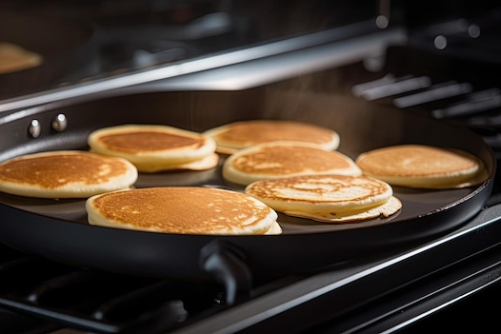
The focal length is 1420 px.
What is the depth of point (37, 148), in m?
0.979
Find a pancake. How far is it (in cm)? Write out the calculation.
Position in the image: (183, 211)
Endpoints: (86, 206), (276, 215)
Size in pixels = sqrt((276 - 86)^2 + (215 - 206)^2) = 190 px
Real size ≈ 11.0 cm
Depth = focal length * real size / size in pixels = 1420 * 11.0 / 190 = 82.2 cm
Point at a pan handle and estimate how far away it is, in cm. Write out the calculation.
Position in the image: (226, 267)
Endpoints: (210, 243), (242, 290)
Size in pixels = sqrt((242 - 210)^2 + (290 - 243)^2) = 57 px
Real size ≈ 2.9 cm
Depth = focal length * real size / size in pixels = 1420 * 2.9 / 57 = 72.2 cm
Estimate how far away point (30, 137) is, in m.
0.974
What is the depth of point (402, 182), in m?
0.913
